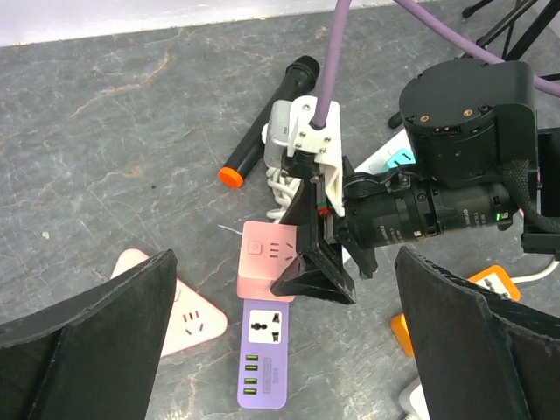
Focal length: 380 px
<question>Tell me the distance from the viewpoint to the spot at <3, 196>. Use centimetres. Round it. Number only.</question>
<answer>47</answer>
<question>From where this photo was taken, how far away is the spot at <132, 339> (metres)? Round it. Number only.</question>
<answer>0.11</answer>
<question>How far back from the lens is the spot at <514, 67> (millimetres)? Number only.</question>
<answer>194</answer>
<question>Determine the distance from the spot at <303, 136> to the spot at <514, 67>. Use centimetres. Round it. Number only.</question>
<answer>12</answer>
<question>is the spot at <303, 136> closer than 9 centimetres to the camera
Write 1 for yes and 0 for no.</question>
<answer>0</answer>
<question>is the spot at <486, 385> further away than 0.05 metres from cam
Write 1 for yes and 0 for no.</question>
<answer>1</answer>
